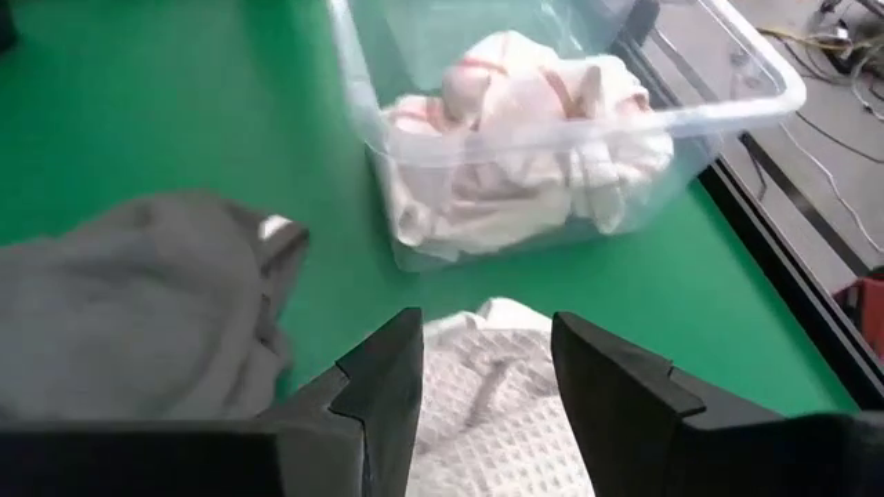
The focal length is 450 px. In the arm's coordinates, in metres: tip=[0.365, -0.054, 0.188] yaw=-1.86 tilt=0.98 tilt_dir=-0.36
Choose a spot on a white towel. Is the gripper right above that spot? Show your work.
White towel: pixel (471, 207)
Where the gripper would land: (440, 442)
Error right in the image: about 0.016 m
Error up in the image: about 0.135 m
Image right, in the arm's axes = (cos(yaw), sin(yaw)) = (cos(-1.86), sin(-1.86)) = (-0.285, -0.958)
Image up, in the arm's axes = (-sin(yaw), cos(yaw)) = (0.958, -0.285)
Move = error right * image right + error up * image up = 0.016 * (-0.285, -0.958) + 0.135 * (0.958, -0.285) = (0.125, -0.054) m
Goal = tip + move = (0.365, -0.054) + (0.125, -0.054) = (0.490, -0.108) m
Length of the move = sqrt(0.125^2 + (-0.054)^2) = 0.136 m
Lined up (within 0.02 m)? 0.136 >= 0.02, so no
